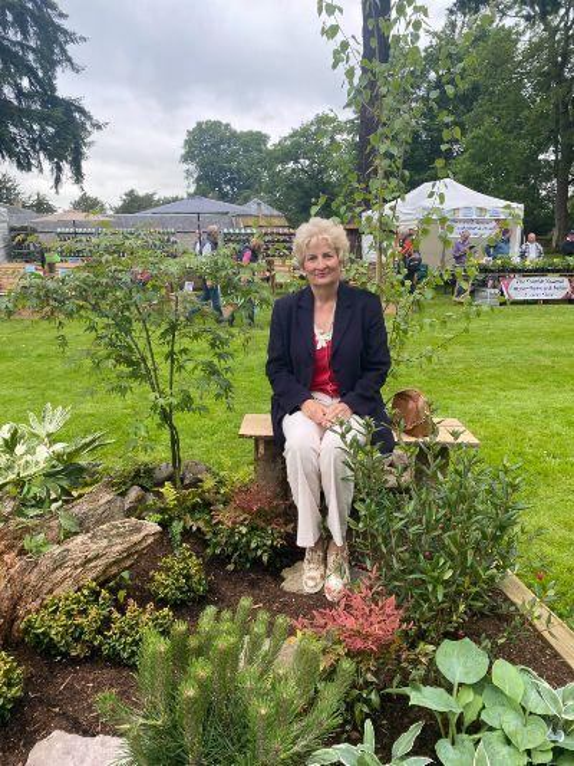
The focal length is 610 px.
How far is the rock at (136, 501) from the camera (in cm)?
317.8
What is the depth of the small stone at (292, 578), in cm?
283.3
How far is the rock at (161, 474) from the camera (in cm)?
359.4
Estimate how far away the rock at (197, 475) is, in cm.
362.9
